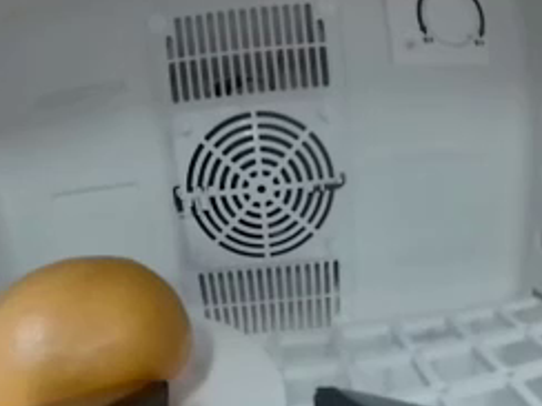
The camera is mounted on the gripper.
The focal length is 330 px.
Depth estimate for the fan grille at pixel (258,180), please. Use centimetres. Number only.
17.7
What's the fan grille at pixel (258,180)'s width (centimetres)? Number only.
8.2
